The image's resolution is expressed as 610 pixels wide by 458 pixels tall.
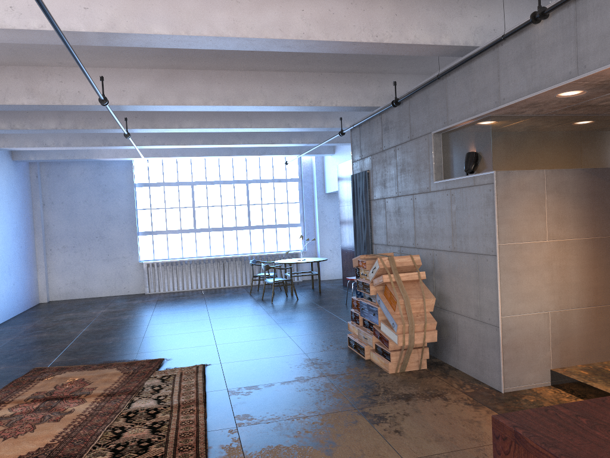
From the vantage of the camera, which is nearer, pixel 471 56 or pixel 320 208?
pixel 471 56

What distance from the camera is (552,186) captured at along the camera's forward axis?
5198 mm

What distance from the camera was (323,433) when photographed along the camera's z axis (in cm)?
437

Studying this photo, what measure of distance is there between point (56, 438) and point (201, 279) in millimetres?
10358

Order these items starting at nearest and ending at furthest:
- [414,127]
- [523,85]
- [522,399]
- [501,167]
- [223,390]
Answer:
[523,85], [522,399], [501,167], [223,390], [414,127]

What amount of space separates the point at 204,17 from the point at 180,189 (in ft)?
34.0

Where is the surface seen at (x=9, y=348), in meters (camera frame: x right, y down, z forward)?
(-4.98, 1.69, 8.27)

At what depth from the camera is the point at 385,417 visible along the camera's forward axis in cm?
464

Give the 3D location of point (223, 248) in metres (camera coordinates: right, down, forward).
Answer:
(-2.95, 0.24, 15.00)

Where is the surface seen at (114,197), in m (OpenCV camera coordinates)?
(-5.70, -1.16, 14.12)

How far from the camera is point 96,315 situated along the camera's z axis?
11.1 metres

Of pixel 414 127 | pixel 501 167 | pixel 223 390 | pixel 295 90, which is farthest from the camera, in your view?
pixel 295 90

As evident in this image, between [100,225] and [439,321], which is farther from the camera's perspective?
[100,225]

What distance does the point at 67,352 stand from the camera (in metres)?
7.82

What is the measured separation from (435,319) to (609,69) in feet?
11.6

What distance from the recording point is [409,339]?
18.8 ft

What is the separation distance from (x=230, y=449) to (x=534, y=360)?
303cm

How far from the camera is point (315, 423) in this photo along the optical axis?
4599 millimetres

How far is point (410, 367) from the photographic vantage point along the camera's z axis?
599 cm

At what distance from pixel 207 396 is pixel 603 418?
4265mm

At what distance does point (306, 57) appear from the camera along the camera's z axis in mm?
7163

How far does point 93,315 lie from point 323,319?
201 inches

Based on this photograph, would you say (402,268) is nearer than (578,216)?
No
